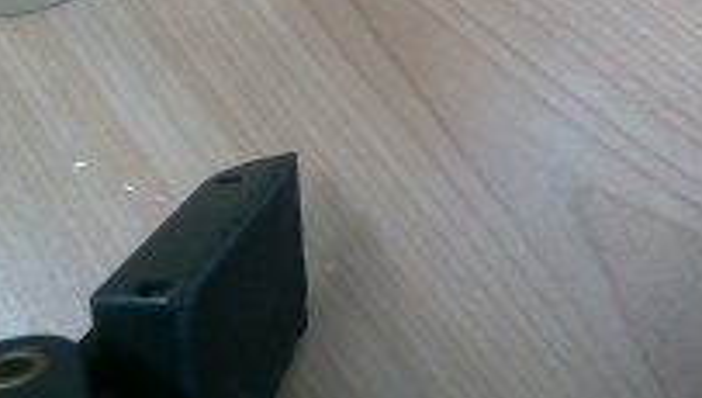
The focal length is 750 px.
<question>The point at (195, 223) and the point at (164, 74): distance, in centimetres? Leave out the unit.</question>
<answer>6.1</answer>
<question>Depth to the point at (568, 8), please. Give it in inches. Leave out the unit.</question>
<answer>5.0</answer>
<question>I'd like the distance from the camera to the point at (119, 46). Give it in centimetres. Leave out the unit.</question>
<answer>13.7</answer>
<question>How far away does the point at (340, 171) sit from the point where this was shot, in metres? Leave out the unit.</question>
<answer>0.119</answer>
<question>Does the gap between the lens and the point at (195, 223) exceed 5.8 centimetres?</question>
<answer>Yes</answer>
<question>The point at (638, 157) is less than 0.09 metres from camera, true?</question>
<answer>No</answer>
